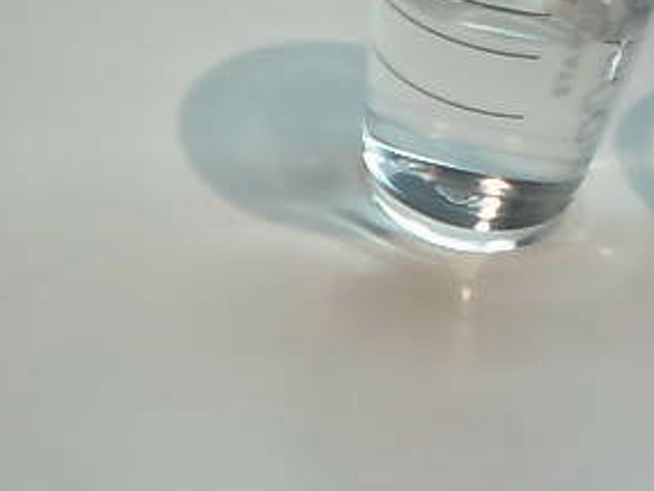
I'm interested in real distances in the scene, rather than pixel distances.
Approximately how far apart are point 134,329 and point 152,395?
22mm

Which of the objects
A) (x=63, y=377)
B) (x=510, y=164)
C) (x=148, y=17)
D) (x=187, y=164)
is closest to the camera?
(x=63, y=377)

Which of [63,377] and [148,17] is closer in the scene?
[63,377]

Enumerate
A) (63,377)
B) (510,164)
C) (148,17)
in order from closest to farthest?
(63,377) < (510,164) < (148,17)

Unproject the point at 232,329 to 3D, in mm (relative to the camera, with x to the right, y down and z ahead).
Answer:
(-25, 22, 280)

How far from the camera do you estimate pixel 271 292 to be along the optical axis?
0.955 feet

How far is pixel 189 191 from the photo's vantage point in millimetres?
317

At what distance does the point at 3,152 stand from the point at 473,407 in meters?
0.162

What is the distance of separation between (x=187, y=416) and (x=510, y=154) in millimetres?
111

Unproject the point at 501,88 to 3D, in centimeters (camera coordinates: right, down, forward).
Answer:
(4.5, -4.1, 27.1)

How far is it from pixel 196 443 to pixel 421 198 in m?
0.098

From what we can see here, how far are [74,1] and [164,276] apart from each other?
0.498 ft

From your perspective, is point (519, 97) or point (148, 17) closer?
point (519, 97)

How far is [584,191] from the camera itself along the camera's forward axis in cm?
33.8

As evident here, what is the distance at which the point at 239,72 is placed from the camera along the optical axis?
365mm

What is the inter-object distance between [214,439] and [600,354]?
10.6 cm

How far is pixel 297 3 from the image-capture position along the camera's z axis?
15.91 inches

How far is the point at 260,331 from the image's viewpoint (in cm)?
28.0

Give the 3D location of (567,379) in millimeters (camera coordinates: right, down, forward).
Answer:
(61, 34, 281)

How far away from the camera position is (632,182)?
0.343 meters

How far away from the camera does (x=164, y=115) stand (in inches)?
13.51

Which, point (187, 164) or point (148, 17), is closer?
point (187, 164)

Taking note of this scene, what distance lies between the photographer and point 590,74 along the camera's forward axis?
27.3 centimetres
